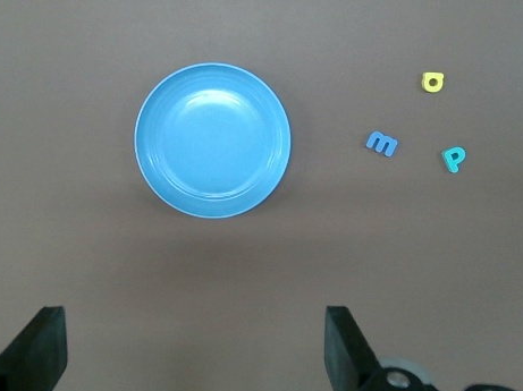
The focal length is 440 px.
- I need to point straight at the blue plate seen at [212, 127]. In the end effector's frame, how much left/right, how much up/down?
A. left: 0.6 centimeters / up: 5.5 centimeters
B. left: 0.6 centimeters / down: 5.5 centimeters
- A.
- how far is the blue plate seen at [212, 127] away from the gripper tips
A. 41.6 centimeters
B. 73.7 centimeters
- A.
